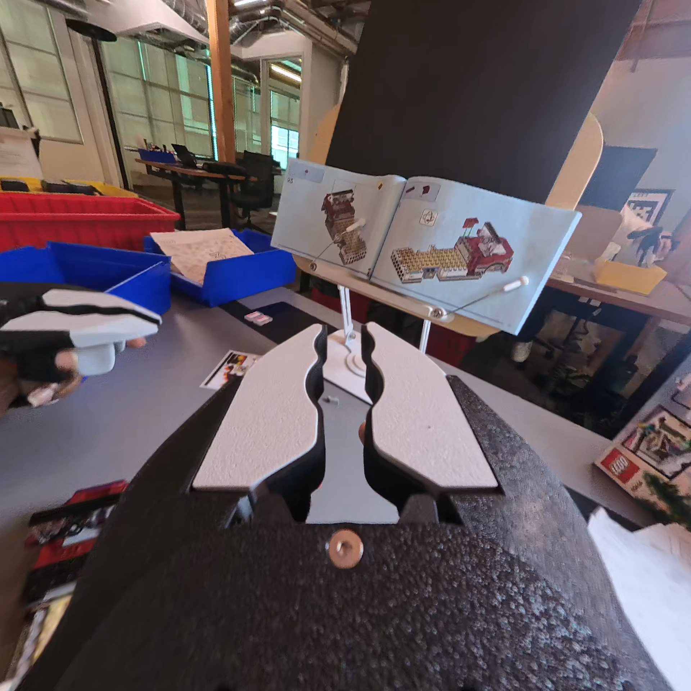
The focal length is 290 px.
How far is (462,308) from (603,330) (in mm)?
3544

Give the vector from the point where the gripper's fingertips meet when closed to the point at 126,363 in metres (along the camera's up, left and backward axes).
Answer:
(-0.034, 0.319, -0.278)

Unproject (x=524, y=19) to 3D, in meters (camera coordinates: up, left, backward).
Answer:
(0.316, -0.174, -0.281)

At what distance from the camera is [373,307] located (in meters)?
2.665

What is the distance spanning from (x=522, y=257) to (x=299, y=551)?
33.4 cm

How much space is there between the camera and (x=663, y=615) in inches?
8.32

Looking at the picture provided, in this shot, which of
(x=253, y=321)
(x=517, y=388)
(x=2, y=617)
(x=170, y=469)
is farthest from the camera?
(x=517, y=388)

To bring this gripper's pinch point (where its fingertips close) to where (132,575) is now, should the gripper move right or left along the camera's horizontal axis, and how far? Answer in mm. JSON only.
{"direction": "left", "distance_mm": 36}

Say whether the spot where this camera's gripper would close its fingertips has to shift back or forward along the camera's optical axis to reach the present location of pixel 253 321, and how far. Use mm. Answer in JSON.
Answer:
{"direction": "forward", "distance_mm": 435}

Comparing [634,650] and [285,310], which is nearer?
[634,650]

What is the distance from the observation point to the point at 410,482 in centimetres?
6.6

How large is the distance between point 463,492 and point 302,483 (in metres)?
0.037

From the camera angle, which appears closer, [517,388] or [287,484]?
[287,484]

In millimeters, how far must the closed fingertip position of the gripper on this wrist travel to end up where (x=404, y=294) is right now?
227

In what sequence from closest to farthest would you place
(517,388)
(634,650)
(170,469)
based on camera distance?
1. (634,650)
2. (170,469)
3. (517,388)

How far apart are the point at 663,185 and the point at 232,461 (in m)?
6.170

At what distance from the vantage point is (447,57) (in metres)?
0.318

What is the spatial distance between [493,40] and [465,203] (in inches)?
6.44

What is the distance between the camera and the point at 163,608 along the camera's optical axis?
4.3cm

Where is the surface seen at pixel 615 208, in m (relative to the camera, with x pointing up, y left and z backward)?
(0.542, -1.066, -1.145)

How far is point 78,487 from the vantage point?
0.873 feet

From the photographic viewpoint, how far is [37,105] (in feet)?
16.142

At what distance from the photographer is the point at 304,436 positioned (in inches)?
2.92

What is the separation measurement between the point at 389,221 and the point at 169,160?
402.1 centimetres

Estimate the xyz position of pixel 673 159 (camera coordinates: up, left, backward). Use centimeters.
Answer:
(252.5, -446.9, -394.5)

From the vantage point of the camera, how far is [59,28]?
4735 millimetres

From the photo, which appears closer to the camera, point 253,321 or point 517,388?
point 253,321
